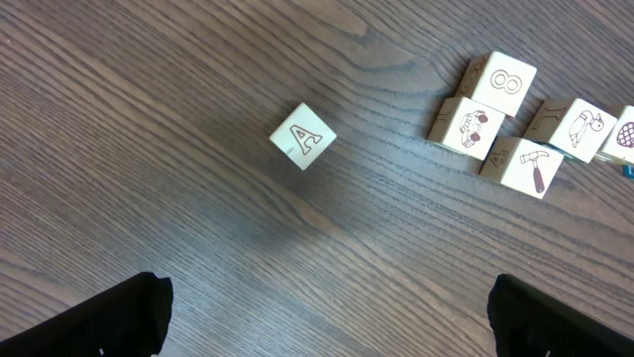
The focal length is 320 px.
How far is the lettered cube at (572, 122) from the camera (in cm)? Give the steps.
True span ≈ 3.2 cm
Opposite edges: (559, 149), (584, 100)
Span in the image = √((584 − 559)² + (149 − 100)²) = 55 px
Distance = focal length × true span ÷ span in the image = 320 × 3.2 ÷ 55 = 18.6 cm
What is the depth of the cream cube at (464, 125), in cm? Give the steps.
True span ≈ 3.6 cm
Opposite edges: (439, 114), (493, 138)
Span in the image = √((493 − 439)² + (138 − 114)²) = 59 px
Distance = focal length × true span ÷ span in the image = 320 × 3.6 ÷ 59 = 19.5 cm
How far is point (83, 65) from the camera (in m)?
0.21
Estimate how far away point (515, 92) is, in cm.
18.9
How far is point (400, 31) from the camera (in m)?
0.21
